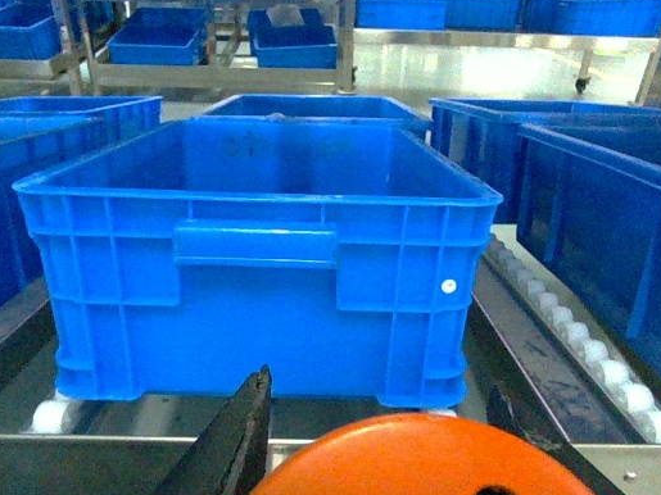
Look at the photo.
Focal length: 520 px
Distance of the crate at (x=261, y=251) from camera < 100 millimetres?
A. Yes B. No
B

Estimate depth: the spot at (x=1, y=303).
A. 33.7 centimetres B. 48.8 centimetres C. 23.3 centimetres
B

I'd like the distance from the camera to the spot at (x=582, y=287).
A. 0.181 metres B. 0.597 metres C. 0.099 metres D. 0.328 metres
B

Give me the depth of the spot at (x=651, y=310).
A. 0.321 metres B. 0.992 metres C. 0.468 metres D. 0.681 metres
C

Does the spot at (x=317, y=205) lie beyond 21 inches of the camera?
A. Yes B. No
B

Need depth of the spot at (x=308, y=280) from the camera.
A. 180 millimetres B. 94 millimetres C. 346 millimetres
C

